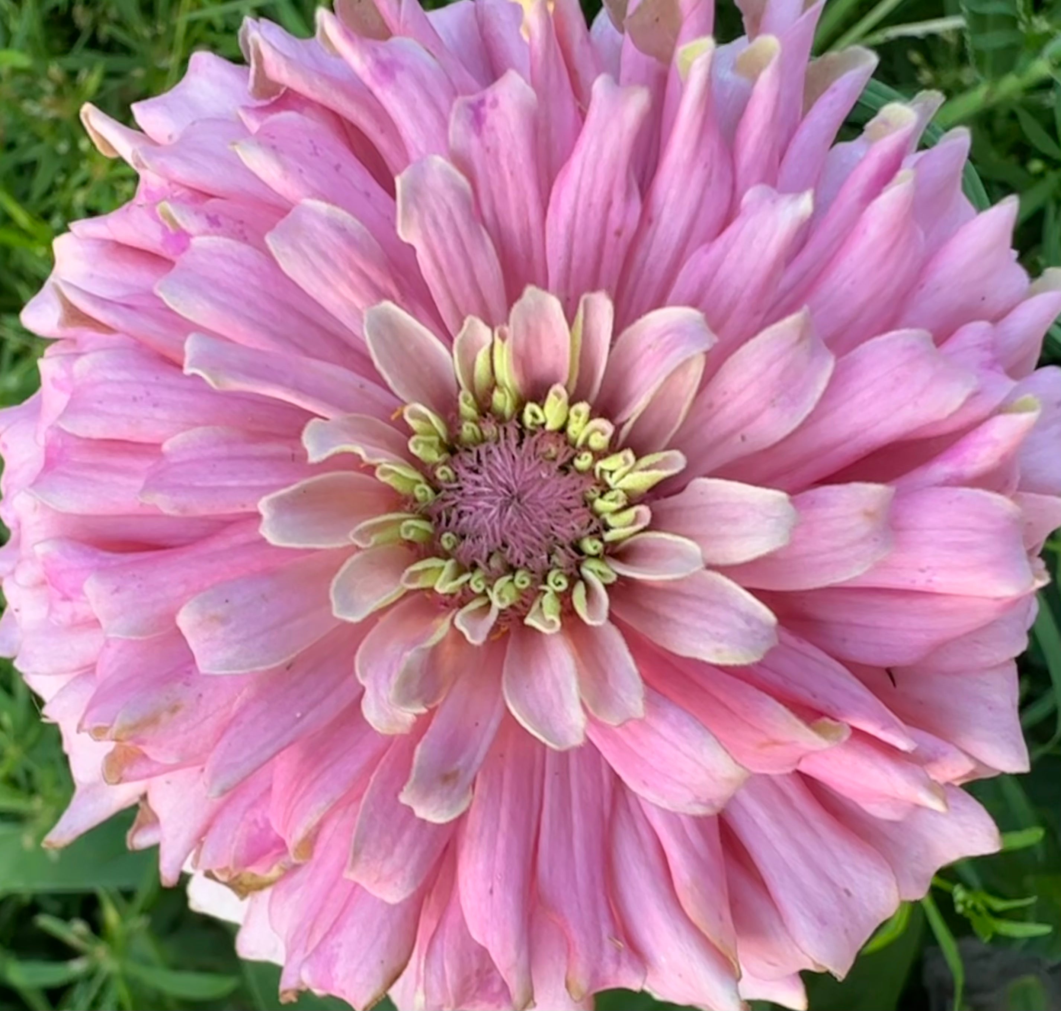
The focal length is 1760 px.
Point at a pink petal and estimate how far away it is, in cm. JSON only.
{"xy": [679, 196], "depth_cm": 16.4}
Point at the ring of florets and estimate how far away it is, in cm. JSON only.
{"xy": [517, 500], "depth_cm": 17.1}
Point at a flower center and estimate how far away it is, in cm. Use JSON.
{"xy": [516, 504], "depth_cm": 17.1}
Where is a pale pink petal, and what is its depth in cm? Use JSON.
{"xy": [504, 855], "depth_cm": 16.2}
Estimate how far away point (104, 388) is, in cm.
16.5
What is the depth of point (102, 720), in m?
0.161
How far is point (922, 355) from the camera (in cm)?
15.5
